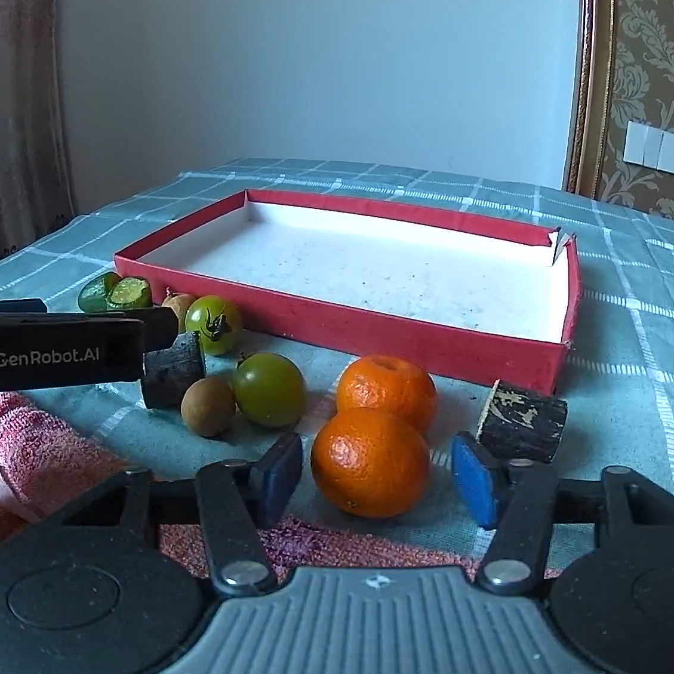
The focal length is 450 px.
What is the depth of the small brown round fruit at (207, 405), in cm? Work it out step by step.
True span ≈ 2.7 cm
Opposite edges: (202, 378), (214, 438)
Span in the image = sqrt((214 - 202)^2 + (438 - 378)^2) = 61 px
Distance from the camera = focal length * true span / span in the image = 450 * 2.7 / 61 = 19.9 cm
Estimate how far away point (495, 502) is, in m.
0.090
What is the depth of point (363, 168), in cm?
70.1
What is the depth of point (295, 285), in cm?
32.4
